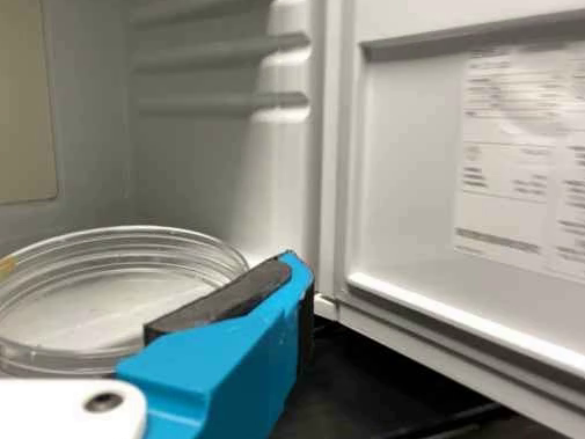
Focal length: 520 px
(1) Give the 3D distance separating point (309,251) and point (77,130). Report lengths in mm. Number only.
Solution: 345
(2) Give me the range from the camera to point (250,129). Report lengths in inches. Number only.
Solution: 20.4
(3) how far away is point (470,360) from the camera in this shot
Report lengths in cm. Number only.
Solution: 35.0
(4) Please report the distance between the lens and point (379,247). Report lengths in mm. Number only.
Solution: 419
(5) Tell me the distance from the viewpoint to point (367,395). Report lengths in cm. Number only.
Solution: 43.0
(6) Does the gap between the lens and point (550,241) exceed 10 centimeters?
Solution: Yep.
